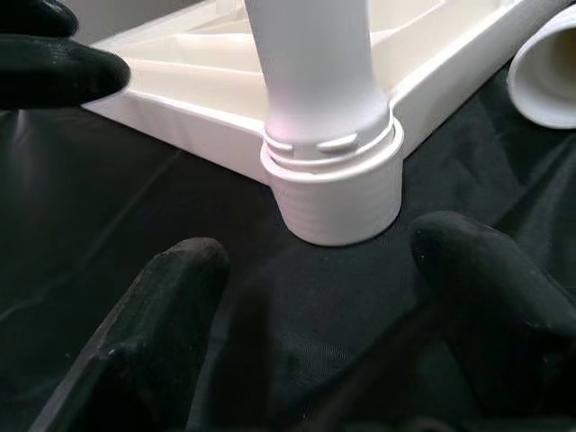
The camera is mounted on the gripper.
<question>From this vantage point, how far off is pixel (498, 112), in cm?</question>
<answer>roughly 18.2cm</answer>
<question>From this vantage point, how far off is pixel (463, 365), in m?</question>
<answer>roughly 0.095m</answer>
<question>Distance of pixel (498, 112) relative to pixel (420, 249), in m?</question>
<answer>roughly 0.126m</answer>
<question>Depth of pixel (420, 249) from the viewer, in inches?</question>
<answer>roughly 3.8in</answer>
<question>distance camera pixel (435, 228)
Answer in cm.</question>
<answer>roughly 9.0cm</answer>
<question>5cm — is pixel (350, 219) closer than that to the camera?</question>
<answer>no</answer>
